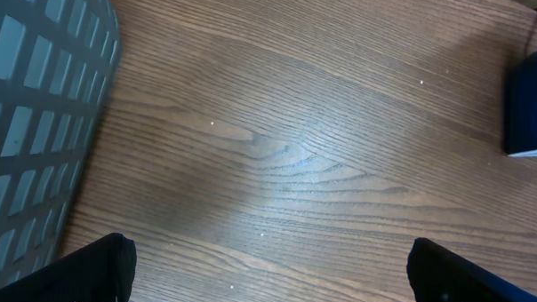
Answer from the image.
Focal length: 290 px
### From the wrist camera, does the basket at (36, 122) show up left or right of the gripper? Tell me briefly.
Left, I think.

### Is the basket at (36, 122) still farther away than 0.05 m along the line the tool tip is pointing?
Yes.

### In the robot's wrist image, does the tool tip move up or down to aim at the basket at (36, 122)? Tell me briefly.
Needs to go up.

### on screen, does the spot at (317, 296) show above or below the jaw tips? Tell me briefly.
The spot at (317, 296) appears below the jaw tips in the photo.

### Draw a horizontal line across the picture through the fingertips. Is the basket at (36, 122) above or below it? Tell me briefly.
The basket at (36, 122) appears above the fingertips in the picture.

